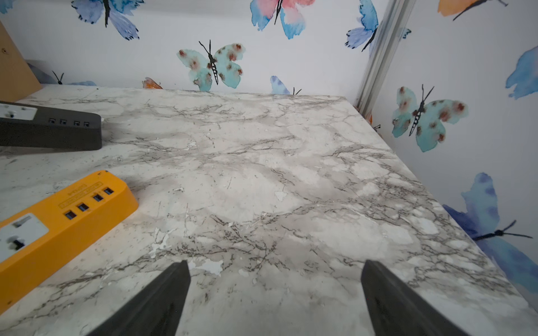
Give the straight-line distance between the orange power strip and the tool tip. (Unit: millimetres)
187 mm, roughly.
